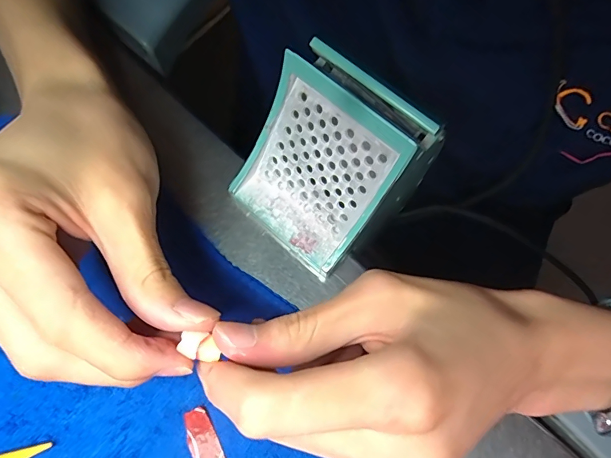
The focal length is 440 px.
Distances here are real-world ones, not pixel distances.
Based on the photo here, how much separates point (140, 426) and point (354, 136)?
0.582ft

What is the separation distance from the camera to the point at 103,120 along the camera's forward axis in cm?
18.0

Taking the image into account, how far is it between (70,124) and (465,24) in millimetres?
204

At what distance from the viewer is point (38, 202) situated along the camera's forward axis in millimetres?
145

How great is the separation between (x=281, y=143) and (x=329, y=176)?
3.2cm

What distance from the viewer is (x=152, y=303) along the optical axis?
154 mm

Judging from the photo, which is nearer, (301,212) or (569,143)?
(301,212)

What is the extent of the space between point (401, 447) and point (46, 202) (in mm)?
139

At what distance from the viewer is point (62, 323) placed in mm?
135

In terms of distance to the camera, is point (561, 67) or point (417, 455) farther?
point (561, 67)

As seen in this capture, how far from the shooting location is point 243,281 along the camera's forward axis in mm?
240

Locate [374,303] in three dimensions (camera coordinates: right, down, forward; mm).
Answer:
(26, 28, 163)

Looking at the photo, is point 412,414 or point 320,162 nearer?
point 412,414

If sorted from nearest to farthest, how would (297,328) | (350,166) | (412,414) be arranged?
1. (412,414)
2. (297,328)
3. (350,166)

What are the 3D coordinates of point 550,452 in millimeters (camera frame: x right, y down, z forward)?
(122, 111, 211)

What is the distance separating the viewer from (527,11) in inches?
8.81

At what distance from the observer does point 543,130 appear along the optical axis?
28.2 centimetres

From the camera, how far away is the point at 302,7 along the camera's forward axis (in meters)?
0.237

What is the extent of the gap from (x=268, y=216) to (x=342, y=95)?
78mm

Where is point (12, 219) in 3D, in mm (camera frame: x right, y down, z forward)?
(-89, -3, 135)

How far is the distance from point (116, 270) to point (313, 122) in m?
0.114

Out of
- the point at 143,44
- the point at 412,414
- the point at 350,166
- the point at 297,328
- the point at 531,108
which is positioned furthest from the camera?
the point at 143,44

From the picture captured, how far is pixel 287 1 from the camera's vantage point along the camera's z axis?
9.31 inches
